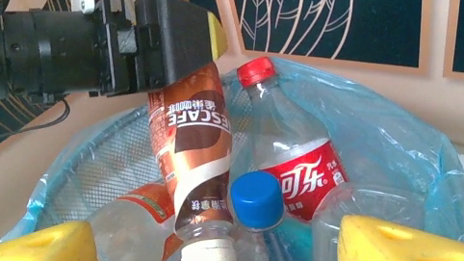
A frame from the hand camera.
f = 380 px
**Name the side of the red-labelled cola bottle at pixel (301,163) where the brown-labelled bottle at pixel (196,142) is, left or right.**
left

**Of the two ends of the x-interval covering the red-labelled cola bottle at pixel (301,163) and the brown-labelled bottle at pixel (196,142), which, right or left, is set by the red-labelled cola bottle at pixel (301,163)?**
right

